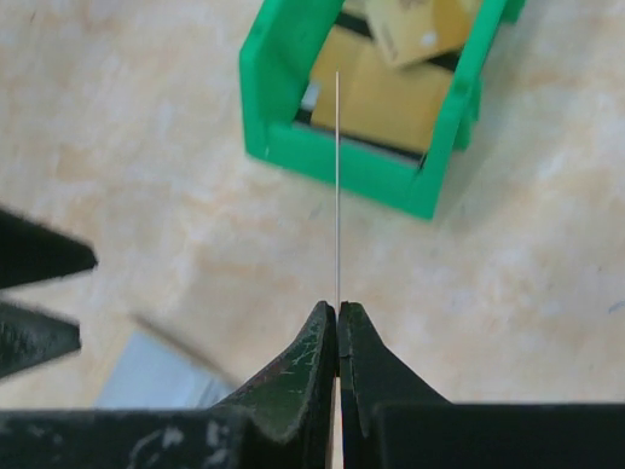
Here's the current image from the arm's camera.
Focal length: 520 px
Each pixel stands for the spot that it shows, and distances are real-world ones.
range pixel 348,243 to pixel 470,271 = 3.0 inches
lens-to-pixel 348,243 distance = 12.7 inches
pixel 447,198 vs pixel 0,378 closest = pixel 0,378
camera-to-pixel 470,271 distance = 11.8 inches
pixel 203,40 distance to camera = 15.1 inches
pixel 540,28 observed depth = 12.4 inches
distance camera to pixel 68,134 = 15.7 inches
